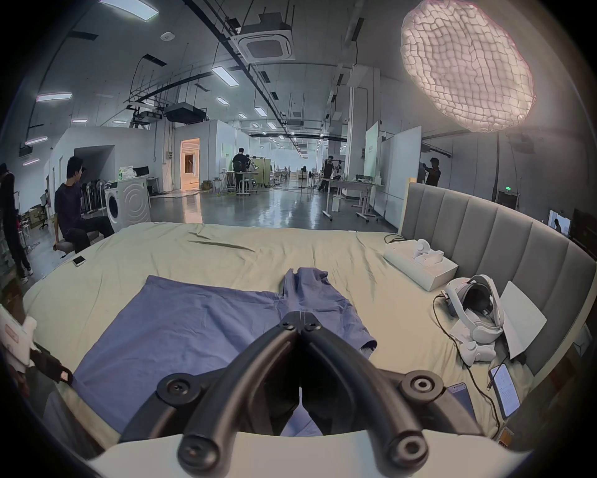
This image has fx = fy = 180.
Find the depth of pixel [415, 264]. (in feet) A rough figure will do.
Around 2 feet
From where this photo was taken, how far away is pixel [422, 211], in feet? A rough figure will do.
Around 3 feet
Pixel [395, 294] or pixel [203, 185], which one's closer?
Pixel [395, 294]
